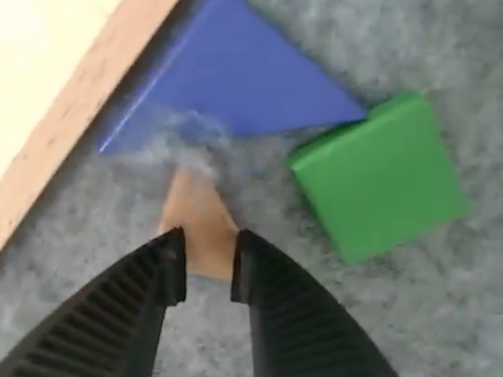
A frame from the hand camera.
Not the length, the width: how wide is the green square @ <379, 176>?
roughly 3.4 cm
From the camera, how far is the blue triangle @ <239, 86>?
roughly 10.5 cm
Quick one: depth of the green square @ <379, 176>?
roughly 11.1 cm
